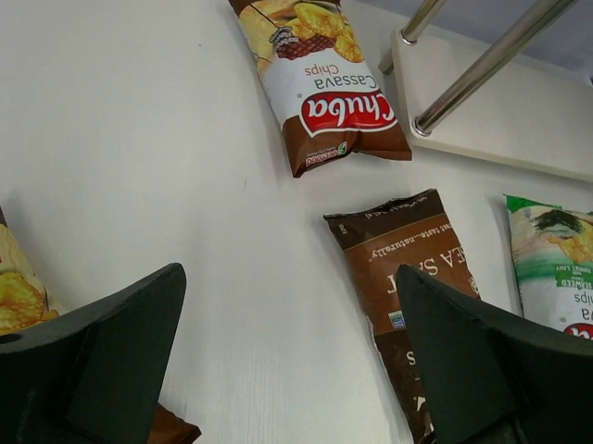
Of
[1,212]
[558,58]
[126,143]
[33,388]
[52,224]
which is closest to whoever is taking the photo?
[33,388]

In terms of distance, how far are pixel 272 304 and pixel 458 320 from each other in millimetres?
310

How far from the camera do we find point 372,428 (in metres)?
0.379

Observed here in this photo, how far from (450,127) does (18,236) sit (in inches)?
20.29

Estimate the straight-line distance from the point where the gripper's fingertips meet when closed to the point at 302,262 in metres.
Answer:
0.271

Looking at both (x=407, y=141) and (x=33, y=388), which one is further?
(x=407, y=141)

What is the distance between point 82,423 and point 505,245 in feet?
1.907

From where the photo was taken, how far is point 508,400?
7.3 cm

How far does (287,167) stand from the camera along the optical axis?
0.456 metres

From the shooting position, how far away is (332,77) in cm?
43.1

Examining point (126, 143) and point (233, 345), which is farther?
point (126, 143)

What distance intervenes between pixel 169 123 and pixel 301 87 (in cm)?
16.2

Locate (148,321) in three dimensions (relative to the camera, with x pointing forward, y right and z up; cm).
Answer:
(11.0, -4.6, -3.0)

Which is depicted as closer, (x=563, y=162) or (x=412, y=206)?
(x=412, y=206)

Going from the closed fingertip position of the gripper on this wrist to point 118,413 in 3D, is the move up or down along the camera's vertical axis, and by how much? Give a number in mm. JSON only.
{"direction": "down", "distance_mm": 29}

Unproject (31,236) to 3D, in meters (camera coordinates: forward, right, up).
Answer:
(0.338, -0.252, -0.010)

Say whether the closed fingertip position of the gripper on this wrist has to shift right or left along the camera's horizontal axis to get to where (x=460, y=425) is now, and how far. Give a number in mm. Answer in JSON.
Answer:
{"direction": "right", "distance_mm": 44}

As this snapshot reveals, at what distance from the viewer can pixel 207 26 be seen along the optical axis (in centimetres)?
49.4

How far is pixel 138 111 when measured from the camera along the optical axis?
16.43 inches

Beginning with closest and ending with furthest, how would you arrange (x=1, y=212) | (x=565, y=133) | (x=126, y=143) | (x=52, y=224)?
(x=1, y=212) < (x=52, y=224) < (x=126, y=143) < (x=565, y=133)

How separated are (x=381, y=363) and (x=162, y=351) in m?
0.337

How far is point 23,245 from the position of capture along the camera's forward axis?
0.333m

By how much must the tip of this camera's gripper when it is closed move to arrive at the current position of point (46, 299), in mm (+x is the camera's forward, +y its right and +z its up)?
(134, -197, -39)

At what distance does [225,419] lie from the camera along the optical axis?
338mm

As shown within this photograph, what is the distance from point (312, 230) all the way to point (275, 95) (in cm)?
17.0

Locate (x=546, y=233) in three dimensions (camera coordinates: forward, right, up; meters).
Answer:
(0.482, 0.335, -0.011)

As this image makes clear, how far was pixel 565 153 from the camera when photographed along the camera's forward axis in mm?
560
